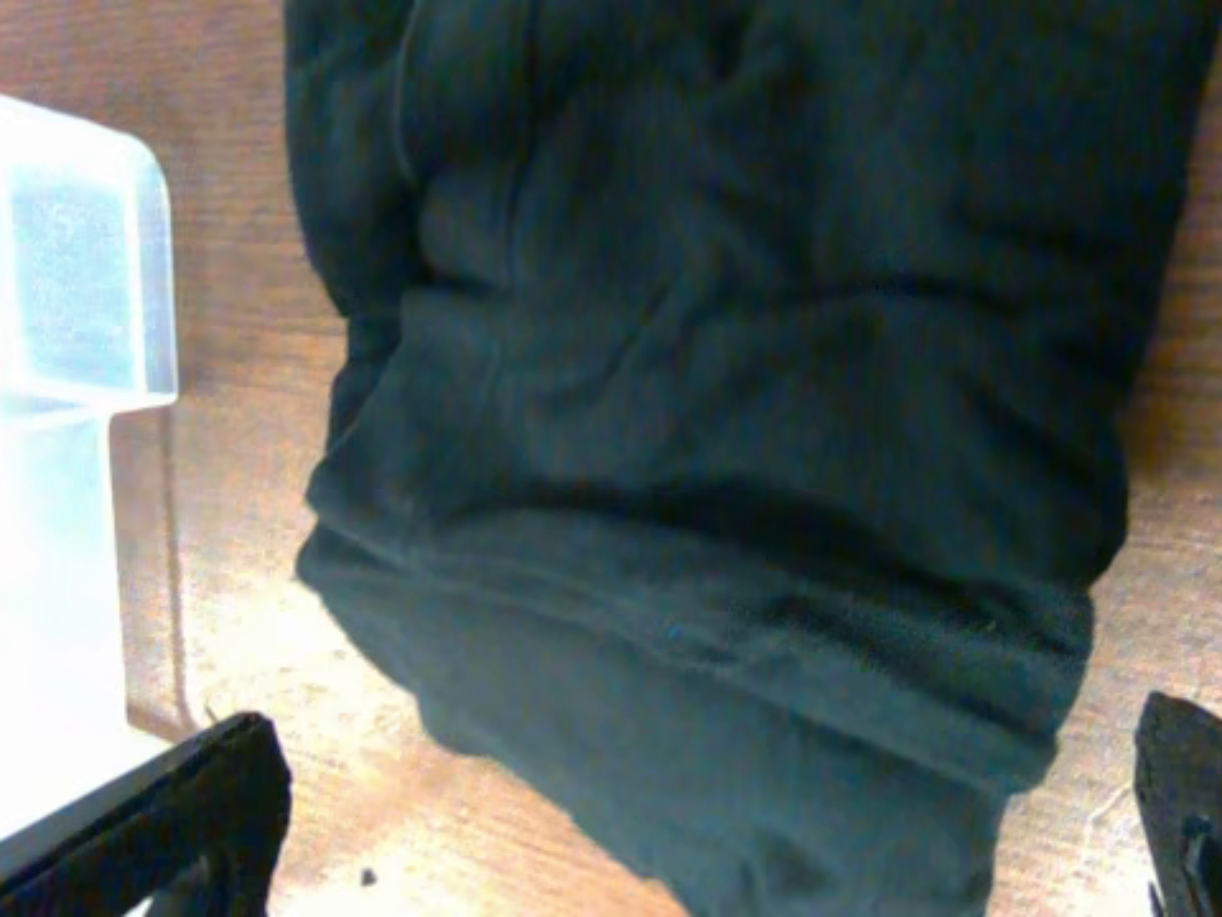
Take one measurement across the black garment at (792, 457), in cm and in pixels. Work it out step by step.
Real size ≈ 13.4 cm
Edges: (324, 457), (1118, 457)
Size in the image = 1118 - 324 = 794 px
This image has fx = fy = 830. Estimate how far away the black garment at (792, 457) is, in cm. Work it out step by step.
Distance = focal length * real size / size in the image = 830 * 13.4 / 794 = 14.0 cm
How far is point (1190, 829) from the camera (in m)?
0.078
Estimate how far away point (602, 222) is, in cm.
13.7
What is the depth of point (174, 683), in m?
0.238
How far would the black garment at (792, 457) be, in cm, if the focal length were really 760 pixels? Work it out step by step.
Distance = focal length * real size / size in the image = 760 * 13.4 / 794 = 12.8 cm
